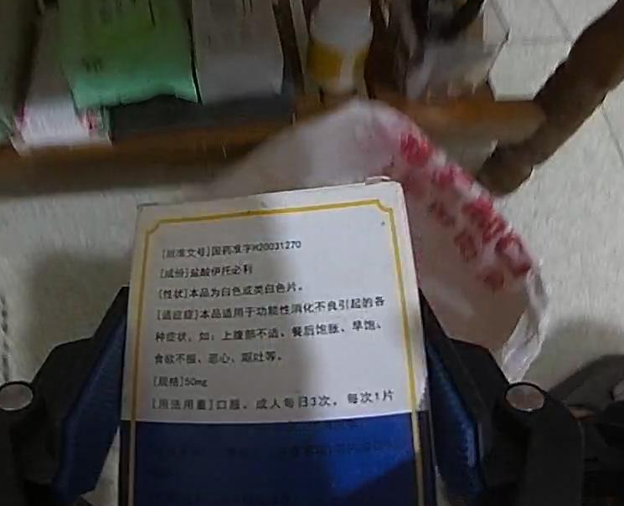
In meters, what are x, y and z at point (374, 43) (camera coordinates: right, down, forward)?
(0.059, -0.186, 0.432)

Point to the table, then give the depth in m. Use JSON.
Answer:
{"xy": [125, 140], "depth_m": 0.377}

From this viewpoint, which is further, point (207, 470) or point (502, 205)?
point (502, 205)

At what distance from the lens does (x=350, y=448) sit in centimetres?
8.7

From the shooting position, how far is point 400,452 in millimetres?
85

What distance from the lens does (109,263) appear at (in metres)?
0.529

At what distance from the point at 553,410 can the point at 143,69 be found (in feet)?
1.153

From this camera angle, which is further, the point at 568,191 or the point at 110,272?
the point at 568,191

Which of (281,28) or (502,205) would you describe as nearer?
(281,28)

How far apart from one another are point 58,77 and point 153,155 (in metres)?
0.109

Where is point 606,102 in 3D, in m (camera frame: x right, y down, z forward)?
(0.447, -0.205, 0.655)

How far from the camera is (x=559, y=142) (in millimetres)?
451

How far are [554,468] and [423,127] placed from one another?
382mm

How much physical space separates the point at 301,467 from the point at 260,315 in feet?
0.098

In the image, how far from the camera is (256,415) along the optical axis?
0.090 m

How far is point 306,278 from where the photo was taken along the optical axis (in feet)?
0.330

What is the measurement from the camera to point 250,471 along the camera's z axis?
86mm

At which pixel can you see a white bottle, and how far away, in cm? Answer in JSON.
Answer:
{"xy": [337, 41], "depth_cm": 35.1}

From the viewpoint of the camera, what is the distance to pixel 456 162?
0.599m
